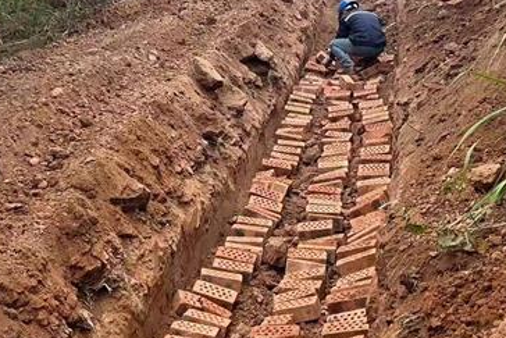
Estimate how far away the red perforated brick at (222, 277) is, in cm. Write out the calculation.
Edge pixels: (200, 271), (242, 283)
Physical size ≈ 27.6 cm
Size in the image = √((242 − 200)² + (283 − 271)²) = 44 px
Focal length ≈ 850 px
Depth = focal length × physical size / size in the image = 850 × 27.6 / 44 = 533.2 cm
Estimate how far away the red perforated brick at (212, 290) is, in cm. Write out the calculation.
Edge pixels: (192, 285), (236, 300)
Physical size ≈ 28.5 cm
Size in the image = √((236 − 192)² + (300 − 285)²) = 46 px
Depth = focal length × physical size / size in the image = 850 × 28.5 / 46 = 526.6 cm
